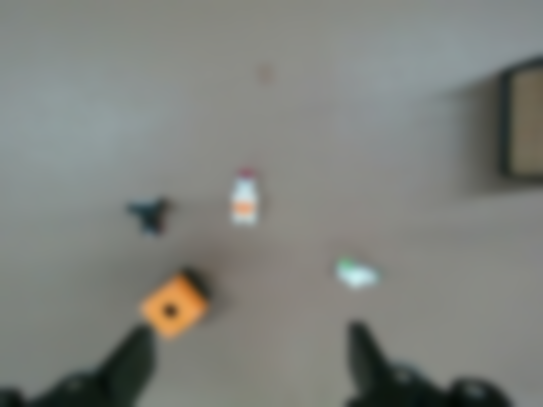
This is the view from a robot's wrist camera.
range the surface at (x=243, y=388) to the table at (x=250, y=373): 3.8 cm
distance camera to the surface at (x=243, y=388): 62.0 cm
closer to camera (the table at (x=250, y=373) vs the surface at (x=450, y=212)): the surface at (x=450, y=212)
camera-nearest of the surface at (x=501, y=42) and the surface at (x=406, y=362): the surface at (x=501, y=42)
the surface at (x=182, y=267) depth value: 57.5 cm
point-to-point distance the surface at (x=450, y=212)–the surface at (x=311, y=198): 22.7 cm
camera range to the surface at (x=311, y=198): 53.8 cm
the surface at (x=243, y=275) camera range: 57.2 cm
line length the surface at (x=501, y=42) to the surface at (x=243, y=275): 53.7 cm
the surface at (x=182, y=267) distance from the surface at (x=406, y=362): 43.7 cm
